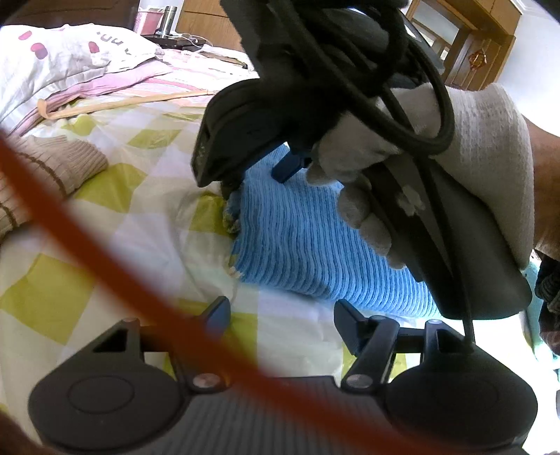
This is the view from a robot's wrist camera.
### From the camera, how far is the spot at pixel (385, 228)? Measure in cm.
11.8 centimetres

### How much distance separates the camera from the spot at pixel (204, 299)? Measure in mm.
152 millimetres

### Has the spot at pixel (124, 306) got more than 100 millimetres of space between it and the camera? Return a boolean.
true

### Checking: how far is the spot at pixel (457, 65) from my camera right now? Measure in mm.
1962 millimetres

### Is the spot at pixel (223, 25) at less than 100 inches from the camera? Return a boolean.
true

